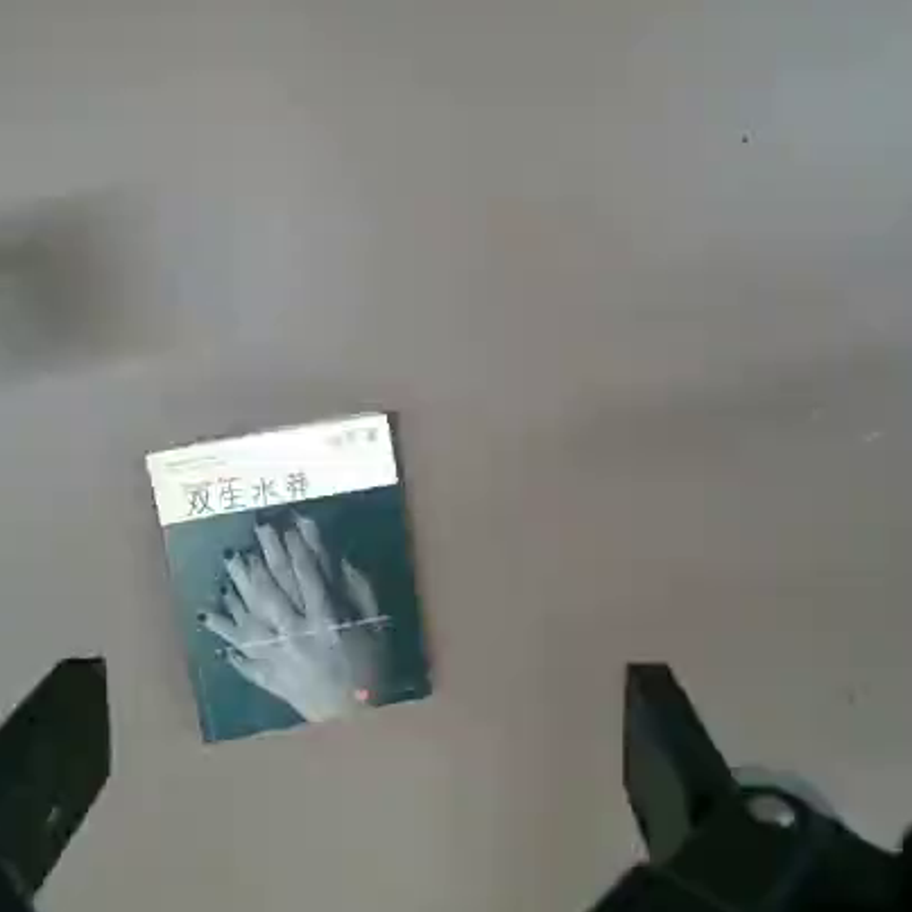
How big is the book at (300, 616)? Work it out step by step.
True size ≈ 21.0 cm
Edge pixels: (267, 432), (319, 719)
Apparent size = √((319 - 267)² + (719 - 432)²) = 292 px
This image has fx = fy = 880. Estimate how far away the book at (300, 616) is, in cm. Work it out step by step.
Distance from the camera = focal length · true size / apparent size = 880 · 21.0 / 292 = 63.3 cm
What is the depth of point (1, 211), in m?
0.60
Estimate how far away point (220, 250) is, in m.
0.60
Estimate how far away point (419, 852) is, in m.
0.66
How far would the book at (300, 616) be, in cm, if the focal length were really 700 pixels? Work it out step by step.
Distance from the camera = focal length · true size / apparent size = 700 · 21.0 / 292 = 50.3 cm
